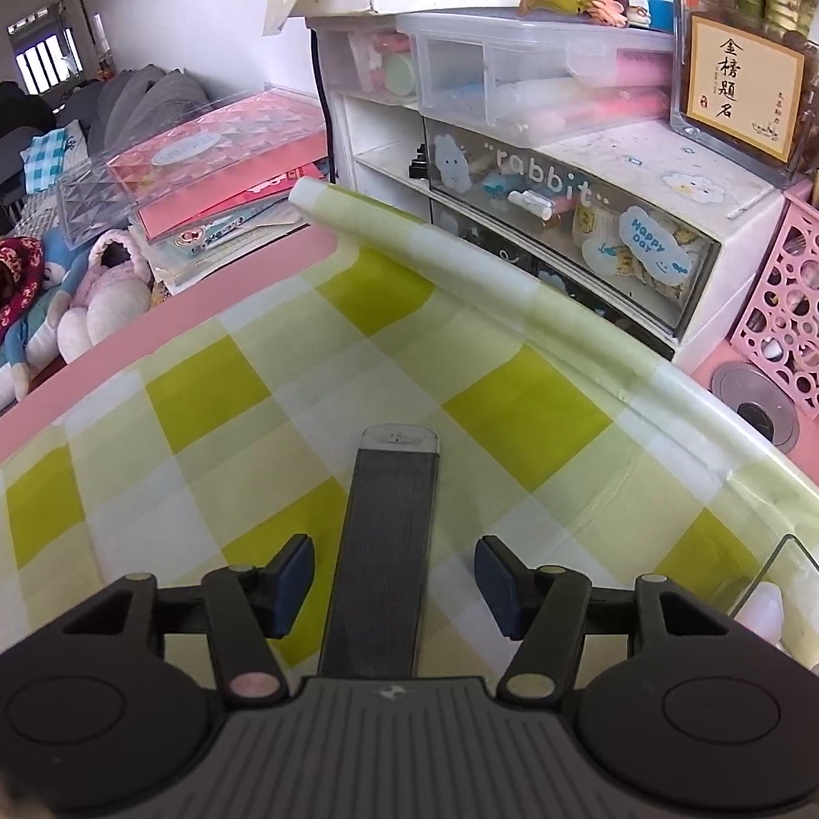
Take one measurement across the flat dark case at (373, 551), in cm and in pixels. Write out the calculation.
Physical size ≈ 3.0 cm
Edges: (339, 547), (429, 560)
Size in the image = √((429 − 339)² + (560 − 547)²) = 91 px
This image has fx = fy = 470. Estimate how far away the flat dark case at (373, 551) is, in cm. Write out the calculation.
Depth = focal length × physical size ÷ size in the image = 470 × 3.0 ÷ 91 = 15.5 cm
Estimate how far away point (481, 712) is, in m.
0.050
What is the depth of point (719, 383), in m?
0.196
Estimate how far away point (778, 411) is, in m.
0.183
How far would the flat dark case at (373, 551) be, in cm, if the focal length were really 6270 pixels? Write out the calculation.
Depth = focal length × physical size ÷ size in the image = 6270 × 3.0 ÷ 91 = 206.7 cm
